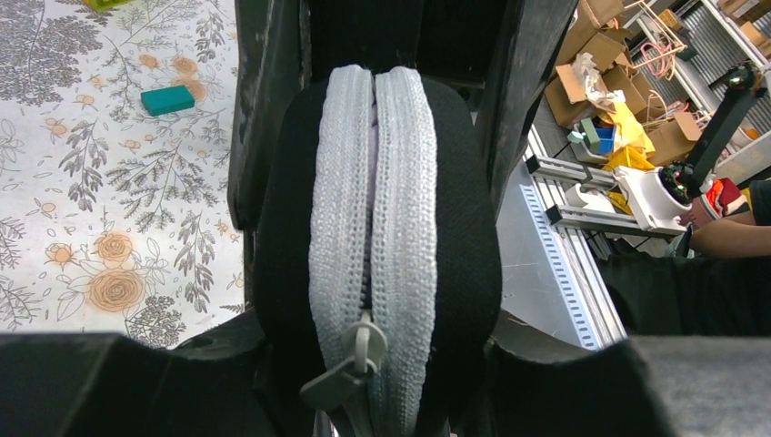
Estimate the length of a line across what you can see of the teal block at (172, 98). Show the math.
Real span ~ 5.0 cm
Edge pixels: (144, 105), (190, 94)
Span in the image = sqrt((190 - 144)**2 + (105 - 94)**2) = 47 px
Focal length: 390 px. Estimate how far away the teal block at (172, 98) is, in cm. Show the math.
Distance from the camera = focal length * real span / span in the image = 390 * 5.0 / 47 = 41.5 cm
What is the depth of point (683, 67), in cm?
350.0
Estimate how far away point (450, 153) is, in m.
0.087
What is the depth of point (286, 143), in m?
0.090
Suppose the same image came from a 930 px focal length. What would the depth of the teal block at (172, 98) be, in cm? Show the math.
Distance from the camera = focal length * real span / span in the image = 930 * 5.0 / 47 = 98.9 cm
